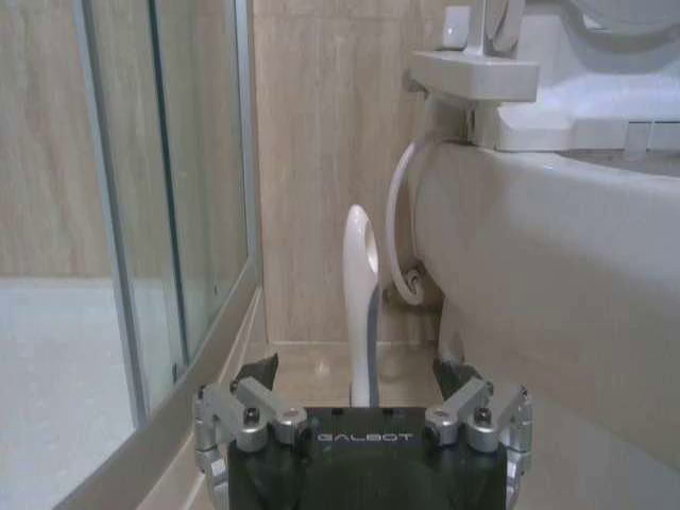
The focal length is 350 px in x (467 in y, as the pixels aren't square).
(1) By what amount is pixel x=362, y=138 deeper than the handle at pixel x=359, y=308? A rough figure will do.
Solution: 579 mm
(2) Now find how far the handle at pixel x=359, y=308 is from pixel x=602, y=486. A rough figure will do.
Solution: 381 mm
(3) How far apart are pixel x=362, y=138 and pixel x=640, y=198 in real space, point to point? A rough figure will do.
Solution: 583 mm
